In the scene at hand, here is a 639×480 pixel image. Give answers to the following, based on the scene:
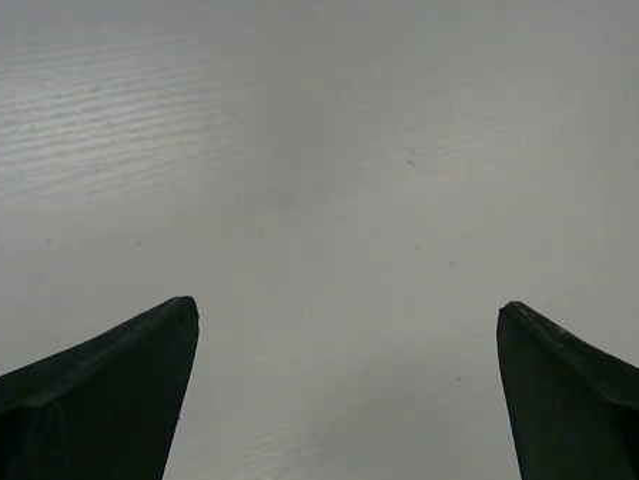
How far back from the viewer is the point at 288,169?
0.329m

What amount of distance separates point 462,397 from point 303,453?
10.5cm

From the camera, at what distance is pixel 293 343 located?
1.075 feet

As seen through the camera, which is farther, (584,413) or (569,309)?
(569,309)

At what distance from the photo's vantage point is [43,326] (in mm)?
305

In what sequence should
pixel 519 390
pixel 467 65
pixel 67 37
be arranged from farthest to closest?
pixel 467 65, pixel 67 37, pixel 519 390

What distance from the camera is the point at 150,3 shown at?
31.8 cm

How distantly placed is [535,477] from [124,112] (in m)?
0.280

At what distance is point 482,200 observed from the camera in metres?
0.350

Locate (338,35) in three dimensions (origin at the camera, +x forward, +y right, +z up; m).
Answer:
(0.336, 0.012, 0.123)

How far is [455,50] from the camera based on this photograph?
349mm

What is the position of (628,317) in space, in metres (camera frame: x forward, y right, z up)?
(0.367, 0.213, -0.054)

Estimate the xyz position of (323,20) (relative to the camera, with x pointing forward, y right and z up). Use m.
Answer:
(0.334, 0.003, 0.131)

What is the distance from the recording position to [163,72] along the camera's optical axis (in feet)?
1.044

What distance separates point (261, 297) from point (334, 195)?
0.074 metres

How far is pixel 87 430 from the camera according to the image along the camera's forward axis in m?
0.095

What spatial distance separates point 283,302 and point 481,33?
0.693ft

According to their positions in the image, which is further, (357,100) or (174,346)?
(357,100)

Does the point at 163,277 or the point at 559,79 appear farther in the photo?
the point at 559,79

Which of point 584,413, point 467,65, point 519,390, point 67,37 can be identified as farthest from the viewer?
point 467,65

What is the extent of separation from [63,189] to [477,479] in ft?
0.984

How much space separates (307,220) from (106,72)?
136 millimetres

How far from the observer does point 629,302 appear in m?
0.368
